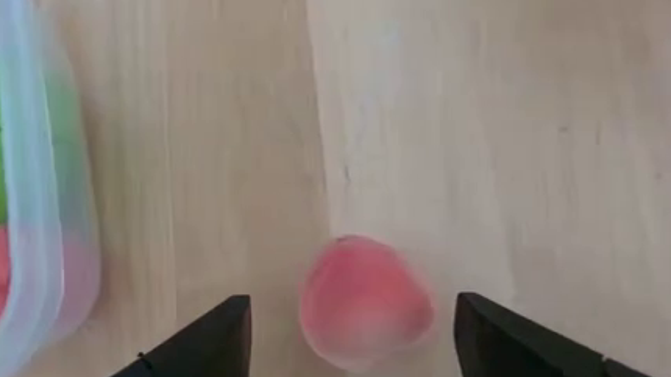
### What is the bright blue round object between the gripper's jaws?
The round object between the jaws is pinkish-red, not blue.

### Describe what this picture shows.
A gripper's two dark jaws are positioned either side of a rounded pinkish-red object on a light wood-grain surface, with part of a translucent container holding green and red items at the left edge.

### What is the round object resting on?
It is resting on a pale wooden surface.

### The pink fruit @ (365, 303): how wide?
Around 3.3 centimetres across.

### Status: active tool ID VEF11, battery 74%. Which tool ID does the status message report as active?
VEF11

